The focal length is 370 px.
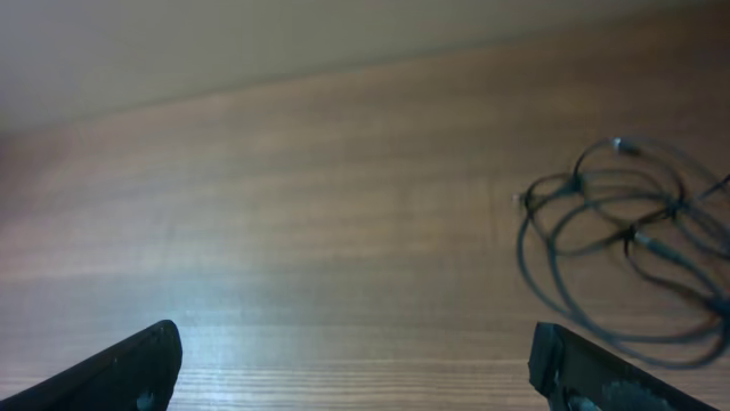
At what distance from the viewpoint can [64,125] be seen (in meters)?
0.794

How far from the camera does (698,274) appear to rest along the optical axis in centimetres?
34.6

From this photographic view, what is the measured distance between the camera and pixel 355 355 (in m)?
0.372

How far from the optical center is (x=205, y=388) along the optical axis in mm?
385

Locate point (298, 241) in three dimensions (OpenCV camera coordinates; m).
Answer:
(-0.081, 0.047, 0.473)

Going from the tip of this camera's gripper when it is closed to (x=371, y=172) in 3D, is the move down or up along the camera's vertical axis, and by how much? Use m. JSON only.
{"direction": "up", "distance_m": 0.078}

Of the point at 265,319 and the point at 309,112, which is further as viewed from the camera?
the point at 309,112

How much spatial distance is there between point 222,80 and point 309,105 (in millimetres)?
205

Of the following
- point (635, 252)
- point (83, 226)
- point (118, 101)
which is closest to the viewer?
point (635, 252)

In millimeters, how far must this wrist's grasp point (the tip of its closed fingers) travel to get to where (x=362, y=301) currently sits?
319

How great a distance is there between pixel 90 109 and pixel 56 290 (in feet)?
1.435

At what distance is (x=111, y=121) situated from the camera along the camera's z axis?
2.489ft

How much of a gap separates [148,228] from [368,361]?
1.273ft

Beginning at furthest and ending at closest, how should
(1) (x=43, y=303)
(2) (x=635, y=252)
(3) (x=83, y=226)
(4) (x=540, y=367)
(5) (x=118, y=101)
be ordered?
(5) (x=118, y=101) > (3) (x=83, y=226) > (1) (x=43, y=303) > (2) (x=635, y=252) > (4) (x=540, y=367)

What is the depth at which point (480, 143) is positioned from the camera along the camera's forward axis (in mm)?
504

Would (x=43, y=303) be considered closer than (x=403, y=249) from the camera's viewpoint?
No

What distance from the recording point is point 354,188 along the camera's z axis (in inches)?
19.86

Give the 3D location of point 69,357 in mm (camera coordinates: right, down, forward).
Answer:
(-354, 186, 443)

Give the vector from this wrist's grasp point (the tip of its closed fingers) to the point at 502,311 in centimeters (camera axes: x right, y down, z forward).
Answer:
(14.1, 7.1, 27.2)

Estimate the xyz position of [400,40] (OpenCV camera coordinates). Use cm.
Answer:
(6.8, -28.4, 63.9)

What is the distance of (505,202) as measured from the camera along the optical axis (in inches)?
17.32

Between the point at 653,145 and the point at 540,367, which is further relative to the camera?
the point at 653,145

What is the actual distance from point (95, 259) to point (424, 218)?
47.5 cm

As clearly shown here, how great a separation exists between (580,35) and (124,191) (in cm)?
79.0

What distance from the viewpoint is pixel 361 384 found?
1.165 feet

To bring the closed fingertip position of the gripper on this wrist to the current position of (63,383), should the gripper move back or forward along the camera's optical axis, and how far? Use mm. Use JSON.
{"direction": "back", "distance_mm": 33}

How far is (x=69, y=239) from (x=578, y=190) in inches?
28.62
